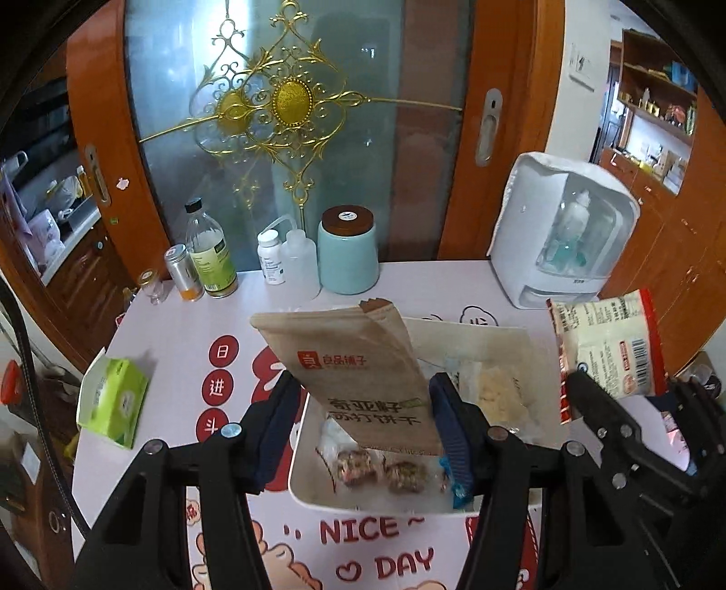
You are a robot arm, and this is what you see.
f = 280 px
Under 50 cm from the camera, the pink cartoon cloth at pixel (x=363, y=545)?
Yes

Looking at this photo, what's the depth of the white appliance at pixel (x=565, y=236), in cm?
37.3 cm

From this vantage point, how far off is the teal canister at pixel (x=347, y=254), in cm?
43.7 cm

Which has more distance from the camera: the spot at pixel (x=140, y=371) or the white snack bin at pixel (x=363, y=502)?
The spot at pixel (x=140, y=371)

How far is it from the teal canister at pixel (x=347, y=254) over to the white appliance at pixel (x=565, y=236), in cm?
37.9 cm

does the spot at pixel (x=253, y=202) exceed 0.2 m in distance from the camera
Yes

